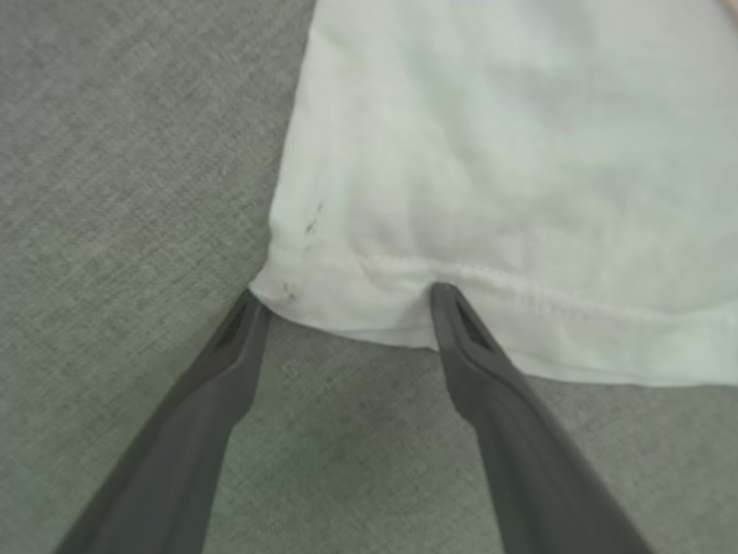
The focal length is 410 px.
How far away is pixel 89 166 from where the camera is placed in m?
0.071

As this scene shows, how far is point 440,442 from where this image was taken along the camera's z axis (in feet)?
0.297

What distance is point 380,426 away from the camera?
0.291 ft

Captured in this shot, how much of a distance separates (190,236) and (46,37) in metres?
0.044

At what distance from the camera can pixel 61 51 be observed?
67 mm

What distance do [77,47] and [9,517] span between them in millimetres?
106

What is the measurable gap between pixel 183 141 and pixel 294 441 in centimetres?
6.6

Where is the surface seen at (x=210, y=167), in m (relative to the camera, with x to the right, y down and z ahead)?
(-0.030, -0.021, 0.074)

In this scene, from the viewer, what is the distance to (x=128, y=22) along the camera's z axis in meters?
0.067

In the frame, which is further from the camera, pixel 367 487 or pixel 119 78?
pixel 367 487

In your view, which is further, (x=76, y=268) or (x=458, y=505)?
(x=458, y=505)

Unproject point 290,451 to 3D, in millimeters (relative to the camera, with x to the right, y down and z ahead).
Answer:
(-17, 38, 88)

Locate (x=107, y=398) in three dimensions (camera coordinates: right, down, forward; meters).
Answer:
(-0.055, 0.026, 0.081)

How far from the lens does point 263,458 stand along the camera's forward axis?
0.288ft

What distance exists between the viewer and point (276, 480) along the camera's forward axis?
0.292 feet

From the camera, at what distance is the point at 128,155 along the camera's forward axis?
0.232ft

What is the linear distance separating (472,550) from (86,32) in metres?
0.136

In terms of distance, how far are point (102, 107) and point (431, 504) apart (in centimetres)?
10.7

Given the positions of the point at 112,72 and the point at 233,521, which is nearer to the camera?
the point at 112,72

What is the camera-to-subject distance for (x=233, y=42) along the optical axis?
2.75 inches

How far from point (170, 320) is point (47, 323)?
26mm
